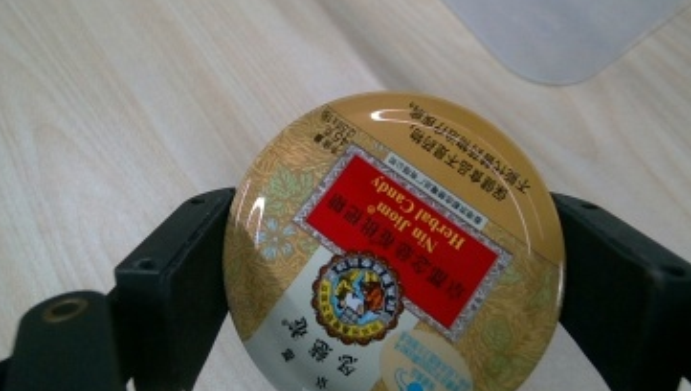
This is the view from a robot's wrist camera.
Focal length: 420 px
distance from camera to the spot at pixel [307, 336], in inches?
2.8

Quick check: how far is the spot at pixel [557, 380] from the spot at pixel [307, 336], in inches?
4.5

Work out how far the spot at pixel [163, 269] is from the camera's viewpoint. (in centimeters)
6.2

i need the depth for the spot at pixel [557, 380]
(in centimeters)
14.4

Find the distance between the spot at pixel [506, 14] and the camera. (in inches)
7.0

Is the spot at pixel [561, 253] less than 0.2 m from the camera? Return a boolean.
True

